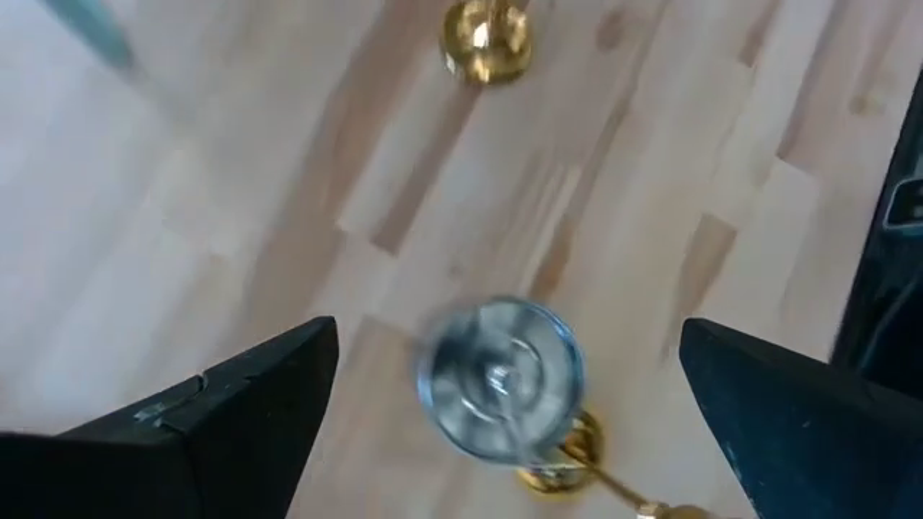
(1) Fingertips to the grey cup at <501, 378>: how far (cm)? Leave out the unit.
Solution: 11.5
